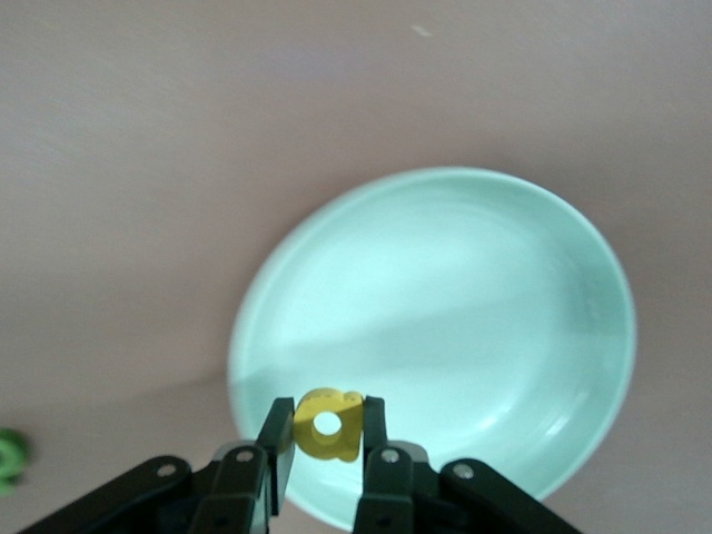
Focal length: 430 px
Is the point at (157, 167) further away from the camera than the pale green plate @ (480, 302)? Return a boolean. false
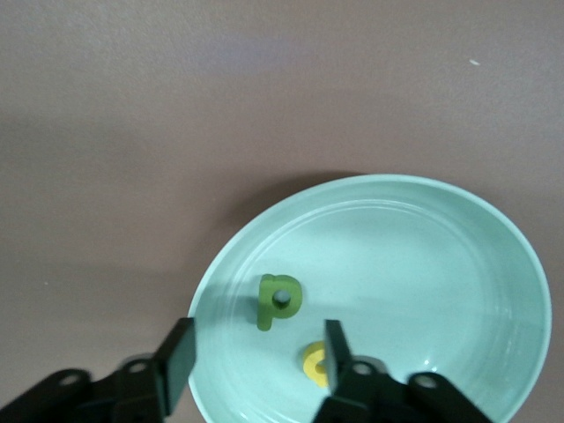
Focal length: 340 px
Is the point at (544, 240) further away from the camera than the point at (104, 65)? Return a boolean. true
